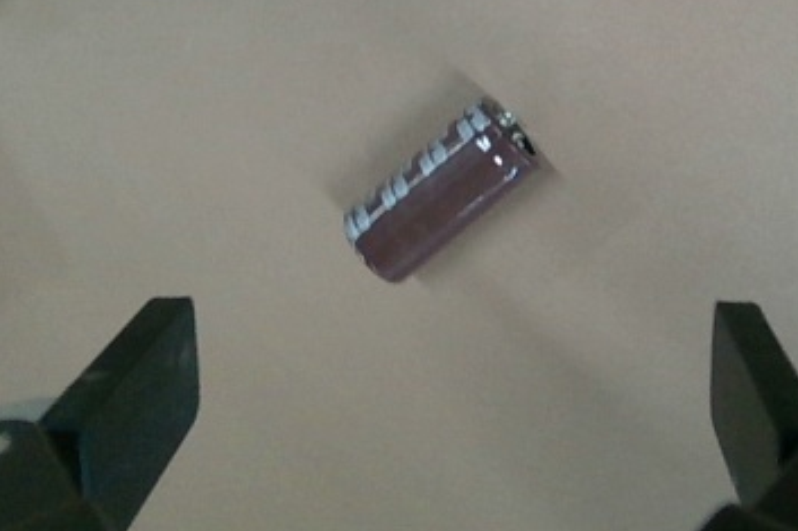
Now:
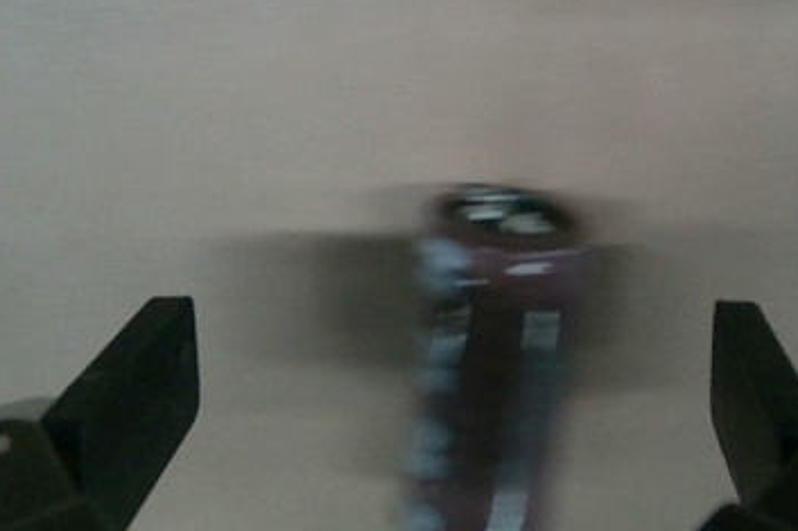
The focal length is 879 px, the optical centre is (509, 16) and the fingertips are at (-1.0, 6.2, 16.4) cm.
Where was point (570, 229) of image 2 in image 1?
[533, 155]
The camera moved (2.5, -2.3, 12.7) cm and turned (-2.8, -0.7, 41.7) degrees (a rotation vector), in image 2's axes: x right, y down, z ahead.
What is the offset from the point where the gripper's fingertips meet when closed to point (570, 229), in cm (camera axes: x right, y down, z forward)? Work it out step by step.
Same point in image 1: (533, 155)
Lens distortion: small
Corrected for the turn = (533, 155) rotated by (2.8, 0.7, -41.7) degrees = (614, 61)
Disparity in y = 61 - 229 = -168 px
Pixels from centre = 61 - 16 = 45 px
Depth = (focal length * move down - pixels from centre * move ahead) / disparity = (879 * (-2.3) - 45 * 12.7) / (-168) = (-2021.7 - 571.5) / (-168) = -2593.2 / (-168) = 15.4 cm
Right of the camera = (x - centre x) * depth / focal length = (570 - 509) * 15.4 / 879 = 1.1 cm
Down from the camera = (y - centre y) * depth / focal length = (229 - 16) * 15.4 / 879 = 3.7 cm
Offset = (right, down, depth) - fingertips = (1.1, 3.7, 15.4) - (-1.0, 6.2, 16.4) = (2.1, -2.5, -1.0) cm
Between the fingers? no
